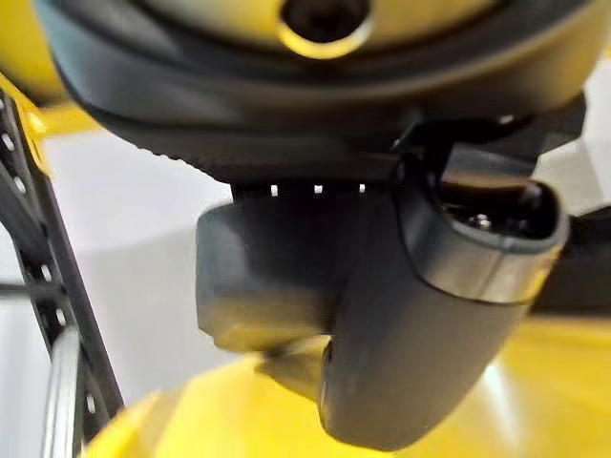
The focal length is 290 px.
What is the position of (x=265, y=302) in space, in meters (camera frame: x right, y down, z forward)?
(-0.015, 0.018, 0.083)

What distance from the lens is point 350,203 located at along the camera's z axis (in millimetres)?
78

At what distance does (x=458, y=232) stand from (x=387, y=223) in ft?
0.053

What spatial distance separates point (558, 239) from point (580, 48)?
0.107 feet

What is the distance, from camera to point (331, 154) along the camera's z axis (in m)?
0.061

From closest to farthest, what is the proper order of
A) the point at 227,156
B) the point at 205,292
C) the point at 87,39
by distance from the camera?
the point at 87,39
the point at 227,156
the point at 205,292

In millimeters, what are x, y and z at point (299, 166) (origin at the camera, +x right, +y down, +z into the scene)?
(-5, -19, 73)

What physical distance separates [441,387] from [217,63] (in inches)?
3.54

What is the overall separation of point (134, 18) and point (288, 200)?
0.161 feet

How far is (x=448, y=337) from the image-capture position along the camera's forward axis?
67 mm

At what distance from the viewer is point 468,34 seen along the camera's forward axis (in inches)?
1.65

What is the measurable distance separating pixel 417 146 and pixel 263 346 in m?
0.091

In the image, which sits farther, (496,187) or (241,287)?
(241,287)

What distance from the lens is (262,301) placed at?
0.083m

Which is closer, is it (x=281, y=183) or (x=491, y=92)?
(x=491, y=92)

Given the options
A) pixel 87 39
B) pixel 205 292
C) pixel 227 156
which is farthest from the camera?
pixel 205 292

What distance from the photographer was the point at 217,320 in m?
0.090

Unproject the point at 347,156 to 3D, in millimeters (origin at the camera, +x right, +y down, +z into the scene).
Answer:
(6, -18, 62)

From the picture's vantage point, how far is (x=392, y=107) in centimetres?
5.1

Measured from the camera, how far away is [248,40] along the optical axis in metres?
0.043

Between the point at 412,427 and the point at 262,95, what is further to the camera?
the point at 412,427

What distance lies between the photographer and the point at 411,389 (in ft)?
0.263

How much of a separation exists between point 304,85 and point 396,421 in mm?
96
